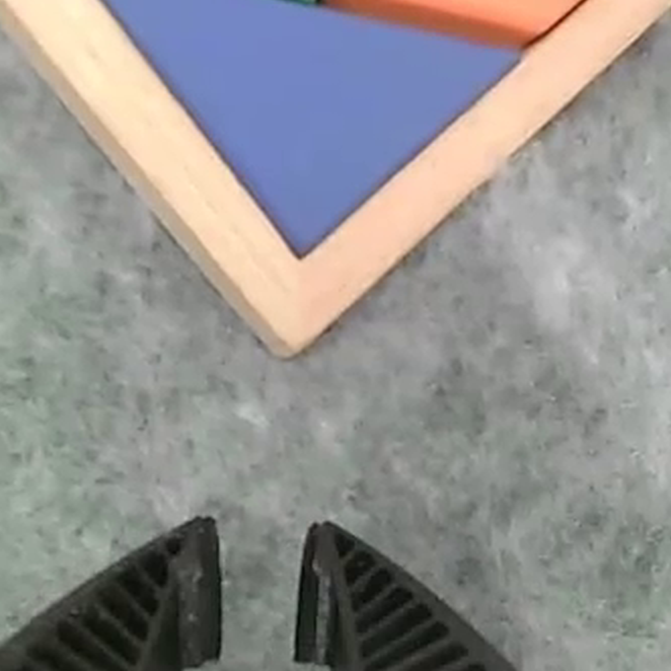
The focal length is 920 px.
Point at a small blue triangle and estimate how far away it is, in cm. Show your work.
Pixel: (317, 100)
Endpoints: (251, 195), (296, 3)
Apparent span = sqrt((296 - 251)^2 + (195 - 3)^2) = 197 px
Real span: about 2.7 cm
Distance from the camera = focal length * real span / apparent span = 920 * 2.7 / 197 = 12.6 cm
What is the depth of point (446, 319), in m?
0.149
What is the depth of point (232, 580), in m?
0.137
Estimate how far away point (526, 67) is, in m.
0.141
